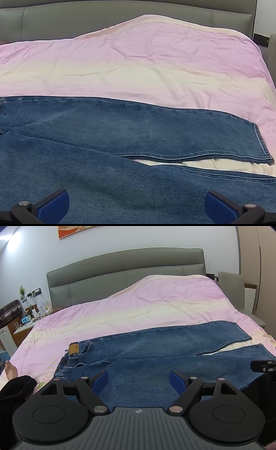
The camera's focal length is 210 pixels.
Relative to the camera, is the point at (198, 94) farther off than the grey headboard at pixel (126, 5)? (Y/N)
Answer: N
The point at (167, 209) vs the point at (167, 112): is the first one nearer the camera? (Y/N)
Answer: Y
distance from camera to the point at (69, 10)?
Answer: 1.220 m
